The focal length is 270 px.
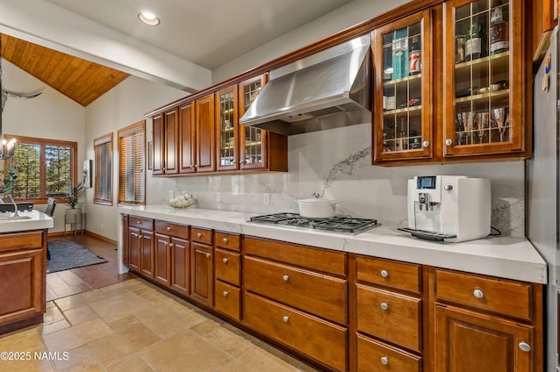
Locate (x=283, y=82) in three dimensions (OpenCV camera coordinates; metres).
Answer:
(0.03, -0.88, 2.32)

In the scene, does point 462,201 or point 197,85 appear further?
point 197,85

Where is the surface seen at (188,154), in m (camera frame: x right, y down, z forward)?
(-1.17, -0.40, 3.48)

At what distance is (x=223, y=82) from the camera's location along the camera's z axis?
117 inches

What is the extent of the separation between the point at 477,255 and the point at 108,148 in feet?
23.6

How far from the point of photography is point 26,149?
6.51 metres

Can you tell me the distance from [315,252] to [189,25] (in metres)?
2.63

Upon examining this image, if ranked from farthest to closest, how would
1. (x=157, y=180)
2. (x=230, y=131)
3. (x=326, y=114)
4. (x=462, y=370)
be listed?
(x=157, y=180) → (x=230, y=131) → (x=326, y=114) → (x=462, y=370)

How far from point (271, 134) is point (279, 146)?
16 centimetres

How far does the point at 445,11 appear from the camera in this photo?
1595mm

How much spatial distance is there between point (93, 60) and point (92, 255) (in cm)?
359

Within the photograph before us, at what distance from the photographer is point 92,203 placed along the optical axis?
6921 millimetres

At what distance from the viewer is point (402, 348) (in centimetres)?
147

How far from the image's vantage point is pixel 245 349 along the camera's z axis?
7.01ft

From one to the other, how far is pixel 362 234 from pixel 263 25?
236 centimetres

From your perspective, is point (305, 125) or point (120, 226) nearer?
point (305, 125)

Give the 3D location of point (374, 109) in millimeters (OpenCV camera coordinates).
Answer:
(645, -526, 1876)

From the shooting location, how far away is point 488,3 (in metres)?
1.49

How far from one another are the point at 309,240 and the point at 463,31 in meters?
1.54

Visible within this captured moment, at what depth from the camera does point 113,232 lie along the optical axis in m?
5.97

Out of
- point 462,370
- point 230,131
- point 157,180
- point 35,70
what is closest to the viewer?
point 462,370

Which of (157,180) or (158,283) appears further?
(157,180)

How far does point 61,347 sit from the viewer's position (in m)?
2.16
